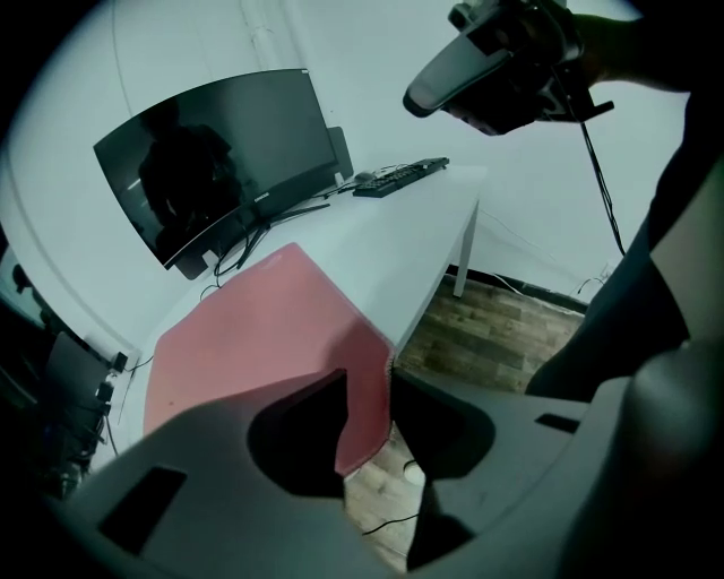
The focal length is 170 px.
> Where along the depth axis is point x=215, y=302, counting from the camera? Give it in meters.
0.289 meters.
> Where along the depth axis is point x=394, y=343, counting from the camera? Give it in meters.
0.157 meters.
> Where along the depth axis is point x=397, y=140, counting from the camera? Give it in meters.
0.700 meters.
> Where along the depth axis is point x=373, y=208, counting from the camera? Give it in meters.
0.407 meters.
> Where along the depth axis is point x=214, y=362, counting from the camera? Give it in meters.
0.184 meters.
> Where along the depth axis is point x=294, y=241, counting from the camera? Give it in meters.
0.384 meters.
